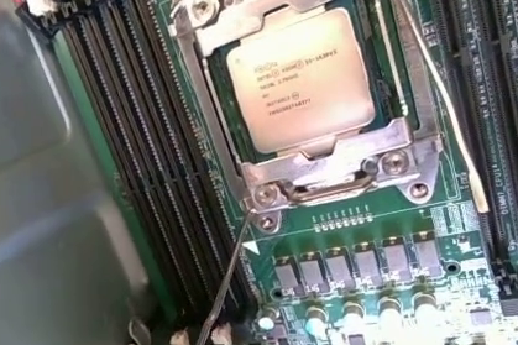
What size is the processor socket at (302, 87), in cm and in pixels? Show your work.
Actual size ≈ 4.8 cm
Edge pixels: (281, 13), (321, 152)
Size in pixels = √((321 - 281)² + (152 - 13)²) = 145 px
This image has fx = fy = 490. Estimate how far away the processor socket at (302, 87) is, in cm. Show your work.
Depth = focal length × actual size / size in pixels = 490 × 4.8 / 145 = 16.2 cm
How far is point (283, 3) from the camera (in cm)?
15.6
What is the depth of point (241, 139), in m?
0.18
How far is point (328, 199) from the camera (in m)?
0.18
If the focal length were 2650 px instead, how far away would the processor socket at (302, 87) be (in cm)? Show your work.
Depth = focal length × actual size / size in pixels = 2650 × 4.8 / 145 = 87.7 cm
